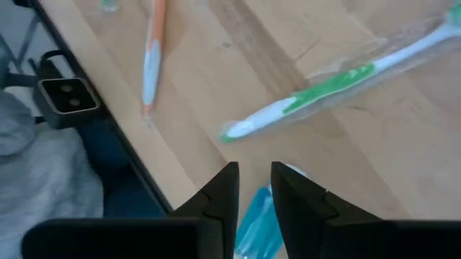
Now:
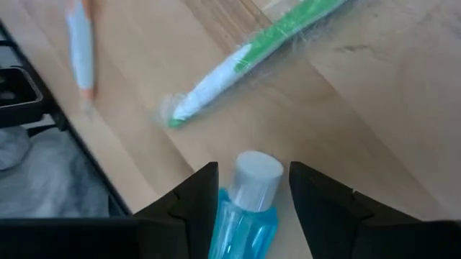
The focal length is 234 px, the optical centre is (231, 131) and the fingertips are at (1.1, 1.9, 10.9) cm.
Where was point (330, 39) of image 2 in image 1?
[346, 101]
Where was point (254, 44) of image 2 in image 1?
[298, 97]
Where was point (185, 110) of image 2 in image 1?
[239, 132]
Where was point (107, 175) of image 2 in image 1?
[149, 172]
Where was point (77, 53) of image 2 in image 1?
[147, 79]
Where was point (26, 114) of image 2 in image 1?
[86, 118]
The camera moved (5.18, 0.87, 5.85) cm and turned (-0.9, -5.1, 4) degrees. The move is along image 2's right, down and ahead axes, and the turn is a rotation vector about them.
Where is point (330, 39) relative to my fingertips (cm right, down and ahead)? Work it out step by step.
Match in image 1: (346, 101)
Lens distortion: small
Corrected for the turn = (346, 101) rotated by (0.9, 5.1, -4) degrees = (371, 87)
Disparity in y = 87 - 39 = 48 px
Pixels from centre = 87 - 131 = -44 px
Depth = (focal length × move down - pixels from centre × move ahead) / disparity = (234 × 0.87 - (-44) × 5.85) / 48 = (203.58 - (-257.4)) / 48 = 460.98 / 48 = 9.6 cm
Right of the camera = (x - centre x) × depth / focal length = (330 - 231) × 9.6 / 234 = 4.1 cm
Down from the camera = (y - centre y) × depth / focal length = (39 - 131) × 9.6 / 234 = -3.8 cm
From the fingertips = (right, down, depth) - fingertips = (4.1, -3.8, 9.6) - (1.1, 1.9, 10.9) = (3.0, -5.7, -1.3) cm
Between the fingers? no
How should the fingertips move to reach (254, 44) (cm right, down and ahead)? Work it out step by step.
Match in image 1: (298, 97)
Lens distortion: small
Corrected for the turn = (298, 97) rotated by (0.9, 5.1, -4) degrees = (319, 87)
Disparity in x = 319 - 254 = 65 px
Pixels from centre = 319 - 231 = 88 px
Depth = (focal length × move right - pixels from centre × move ahead) / disparity = (234 × 5.18 - 88 × 5.85) / 65 = (1212.12 - 514.8) / 65 = 697.32 / 65 = 10.7 cm
Right of the camera = (x - centre x) × depth / focal length = (254 - 231) × 10.7 / 234 = 1.1 cm
Down from the camera = (y - centre y) × depth / focal length = (44 - 131) × 10.7 / 234 = -4.0 cm
From the fingertips = (right, down, depth) - fingertips = (1.1, -4.0, 10.7) - (1.1, 1.9, 10.9) = (0.0, -5.9, -0.2) cm
Between the fingers? no
